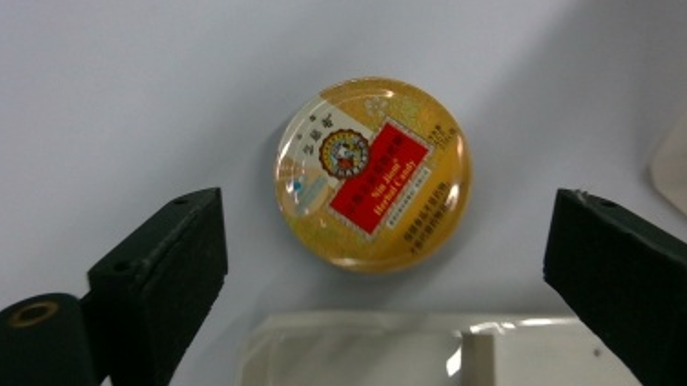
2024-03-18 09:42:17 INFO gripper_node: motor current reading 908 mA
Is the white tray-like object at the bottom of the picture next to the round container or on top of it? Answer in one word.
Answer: Next
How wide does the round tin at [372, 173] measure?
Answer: Maybe 70 millimetres.
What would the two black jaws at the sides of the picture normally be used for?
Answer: Gripping and picking up objects
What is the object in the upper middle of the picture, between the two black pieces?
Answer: It is a round gold tin of herbal candy with a red label.
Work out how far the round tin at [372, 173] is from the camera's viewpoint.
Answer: Somewhere near 140 millimetres.
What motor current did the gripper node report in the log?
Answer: The gripper node reported a motor current of 908 mA.
